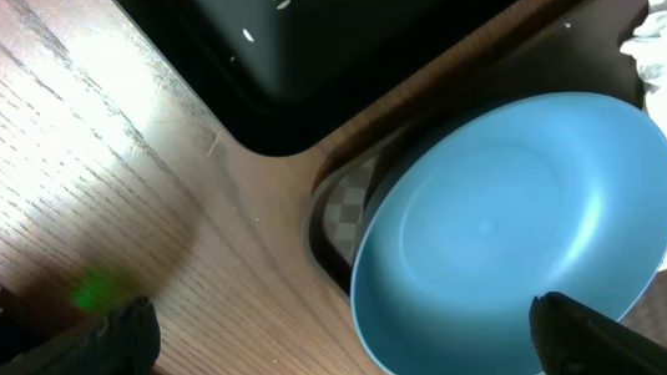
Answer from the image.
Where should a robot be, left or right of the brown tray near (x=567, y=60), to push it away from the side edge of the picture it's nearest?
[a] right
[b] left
a
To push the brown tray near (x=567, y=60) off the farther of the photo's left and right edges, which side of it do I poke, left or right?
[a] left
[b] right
b
